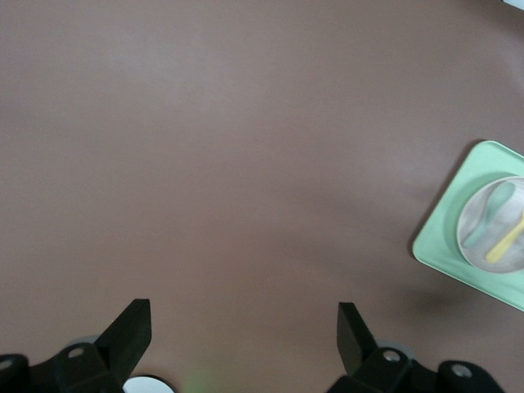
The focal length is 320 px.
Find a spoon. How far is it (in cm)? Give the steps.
Location: (504, 190)
Opposite edges: (462, 246), (509, 183)
Size in pixels = sqrt((509 - 462)**2 + (246 - 183)**2) = 79 px
True size ~ 14.7 cm
Depth = focal length * true size / size in pixels = 320 * 14.7 / 79 = 59.5 cm
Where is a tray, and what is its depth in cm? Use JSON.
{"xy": [490, 161], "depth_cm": 60.0}
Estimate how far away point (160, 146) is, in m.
0.588
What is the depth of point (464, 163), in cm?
60.0
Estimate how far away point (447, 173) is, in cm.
60.7
